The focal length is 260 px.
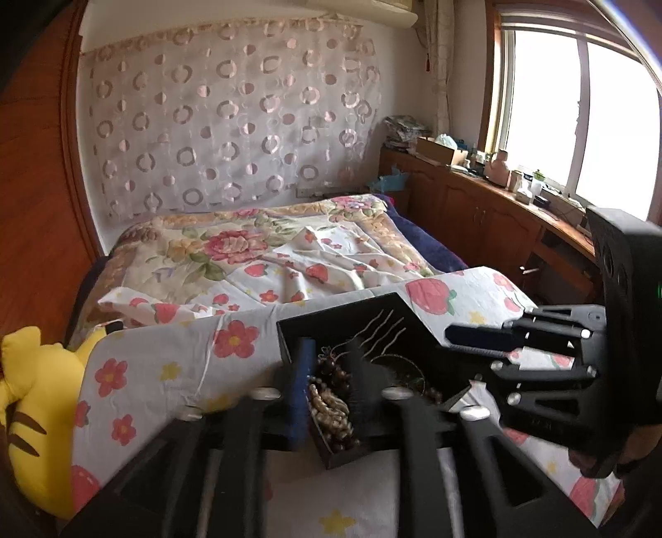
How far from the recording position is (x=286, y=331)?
0.223m

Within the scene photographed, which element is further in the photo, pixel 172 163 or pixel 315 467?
pixel 172 163

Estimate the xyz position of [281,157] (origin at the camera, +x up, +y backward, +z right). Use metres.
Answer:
(0.948, -1.763, -0.372)

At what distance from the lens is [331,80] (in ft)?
4.858

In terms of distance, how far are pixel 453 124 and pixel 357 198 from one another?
1.232 metres

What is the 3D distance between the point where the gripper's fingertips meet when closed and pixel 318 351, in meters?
0.128

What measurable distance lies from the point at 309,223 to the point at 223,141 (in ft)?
3.540

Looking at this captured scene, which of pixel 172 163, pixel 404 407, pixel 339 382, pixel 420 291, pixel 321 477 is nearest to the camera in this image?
pixel 404 407

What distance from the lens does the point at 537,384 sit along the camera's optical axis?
0.090 m

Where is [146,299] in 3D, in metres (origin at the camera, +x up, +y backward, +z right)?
(-0.054, -0.617, -0.551)

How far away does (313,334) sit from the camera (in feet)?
0.786

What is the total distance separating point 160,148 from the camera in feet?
4.358

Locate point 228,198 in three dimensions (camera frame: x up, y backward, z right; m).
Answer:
(0.640, -1.785, -0.792)

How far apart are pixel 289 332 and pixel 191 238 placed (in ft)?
3.131

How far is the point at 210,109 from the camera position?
1.327 metres

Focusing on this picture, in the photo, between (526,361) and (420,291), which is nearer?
(526,361)

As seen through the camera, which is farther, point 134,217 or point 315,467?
point 134,217

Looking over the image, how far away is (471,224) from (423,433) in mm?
1601

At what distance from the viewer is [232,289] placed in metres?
0.741

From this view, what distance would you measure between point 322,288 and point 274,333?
480mm

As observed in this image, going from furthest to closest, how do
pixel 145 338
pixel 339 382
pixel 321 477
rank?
pixel 145 338 → pixel 339 382 → pixel 321 477

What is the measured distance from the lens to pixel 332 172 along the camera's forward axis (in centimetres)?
195.4

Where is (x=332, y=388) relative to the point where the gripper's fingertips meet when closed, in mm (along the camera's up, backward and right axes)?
(-62, -86, 2)

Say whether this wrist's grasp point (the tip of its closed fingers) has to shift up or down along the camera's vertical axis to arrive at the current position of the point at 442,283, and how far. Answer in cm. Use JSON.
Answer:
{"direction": "up", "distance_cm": 3.2}

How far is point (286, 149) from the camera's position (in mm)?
1737

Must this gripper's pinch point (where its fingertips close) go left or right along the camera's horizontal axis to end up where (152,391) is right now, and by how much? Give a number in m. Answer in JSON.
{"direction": "left", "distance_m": 0.185}

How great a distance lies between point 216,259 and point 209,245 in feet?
0.399
